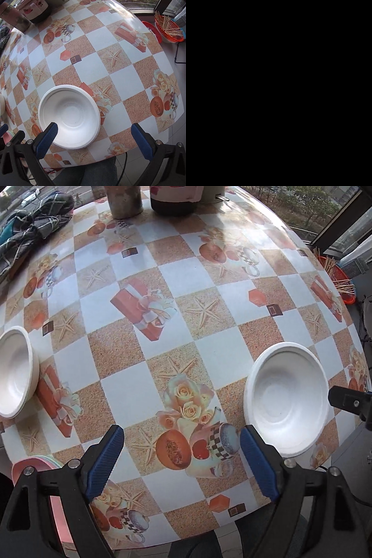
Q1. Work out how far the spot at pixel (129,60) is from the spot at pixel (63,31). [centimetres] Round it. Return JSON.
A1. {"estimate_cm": 21}

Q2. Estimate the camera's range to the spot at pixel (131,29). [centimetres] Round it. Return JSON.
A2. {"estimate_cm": 18}

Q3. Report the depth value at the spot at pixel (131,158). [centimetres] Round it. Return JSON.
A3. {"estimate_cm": 70}

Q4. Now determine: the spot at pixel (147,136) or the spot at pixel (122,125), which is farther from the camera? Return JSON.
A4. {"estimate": "spot at pixel (122,125)"}

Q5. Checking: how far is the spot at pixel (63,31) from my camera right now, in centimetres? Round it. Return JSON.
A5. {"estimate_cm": 21}

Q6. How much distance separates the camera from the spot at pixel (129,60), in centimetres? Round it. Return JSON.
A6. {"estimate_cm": 18}

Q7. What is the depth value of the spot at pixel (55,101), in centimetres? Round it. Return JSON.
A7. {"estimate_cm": 18}

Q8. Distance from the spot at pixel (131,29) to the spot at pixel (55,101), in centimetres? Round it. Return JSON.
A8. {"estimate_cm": 27}

